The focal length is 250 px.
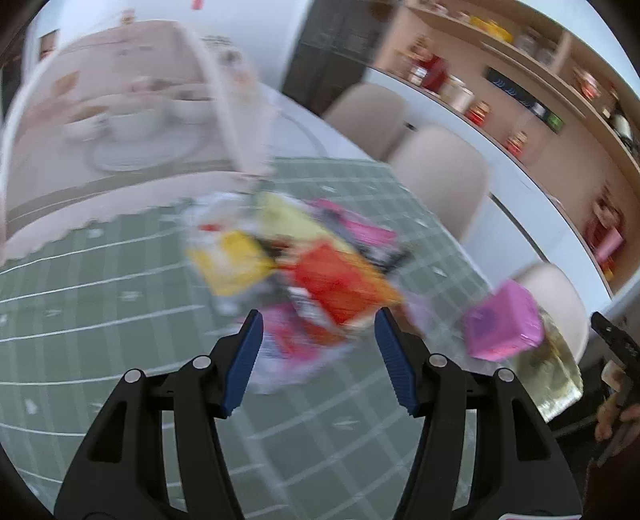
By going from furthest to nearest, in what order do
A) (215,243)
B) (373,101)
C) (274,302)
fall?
(373,101), (274,302), (215,243)

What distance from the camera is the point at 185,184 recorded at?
0.877ft

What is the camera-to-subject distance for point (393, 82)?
3.221 ft

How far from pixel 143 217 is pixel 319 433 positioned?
28.0 centimetres

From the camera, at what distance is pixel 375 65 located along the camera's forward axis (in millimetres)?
1024

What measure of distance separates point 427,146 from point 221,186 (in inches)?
30.60

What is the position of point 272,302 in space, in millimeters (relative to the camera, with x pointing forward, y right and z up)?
(224, -42, -44)

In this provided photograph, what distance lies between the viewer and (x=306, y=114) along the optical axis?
596 millimetres

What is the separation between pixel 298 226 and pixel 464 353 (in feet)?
0.844

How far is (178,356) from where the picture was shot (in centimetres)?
16.1

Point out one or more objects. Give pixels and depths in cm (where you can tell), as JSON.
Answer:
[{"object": "mesh food cover", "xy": [120, 100]}, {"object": "pink box", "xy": [504, 320], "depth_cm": 22.0}, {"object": "green checked tablecloth", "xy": [100, 320]}]

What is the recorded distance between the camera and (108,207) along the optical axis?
8.14 inches

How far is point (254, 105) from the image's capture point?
414mm

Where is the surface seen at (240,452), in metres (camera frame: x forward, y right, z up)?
(0.131, -0.056, -0.144)

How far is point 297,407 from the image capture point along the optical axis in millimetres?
170

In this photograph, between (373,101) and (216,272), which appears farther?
(373,101)

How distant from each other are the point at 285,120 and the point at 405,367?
0.581 m

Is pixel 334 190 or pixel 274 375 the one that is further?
pixel 334 190
